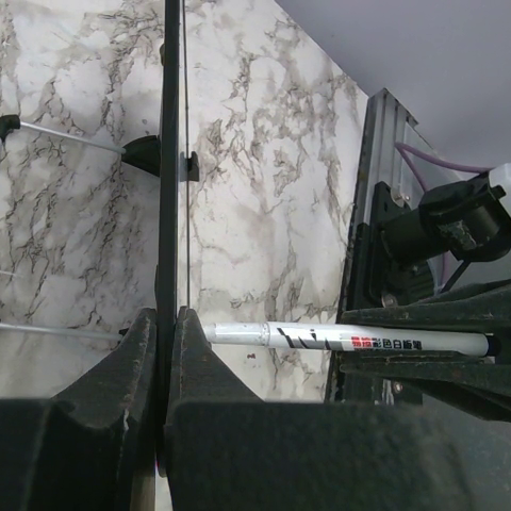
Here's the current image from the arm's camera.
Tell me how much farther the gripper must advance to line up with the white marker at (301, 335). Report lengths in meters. 0.009
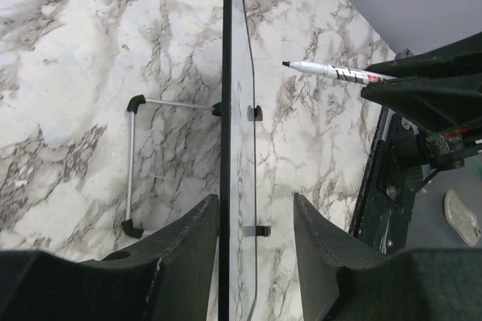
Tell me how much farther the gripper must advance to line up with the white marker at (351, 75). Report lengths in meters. 0.112
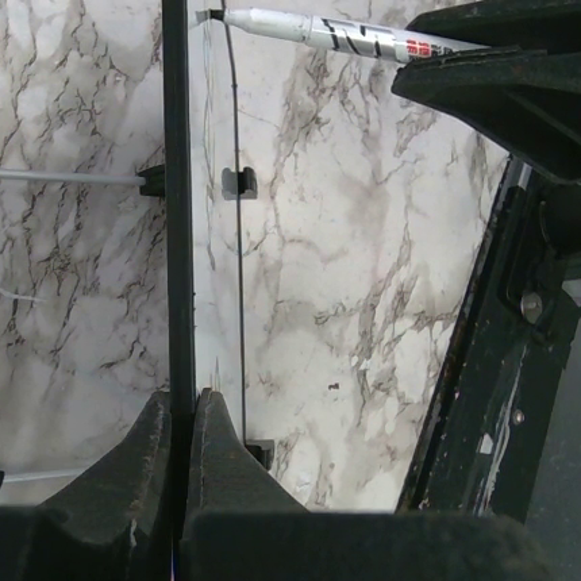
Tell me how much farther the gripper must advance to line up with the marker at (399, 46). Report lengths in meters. 0.117
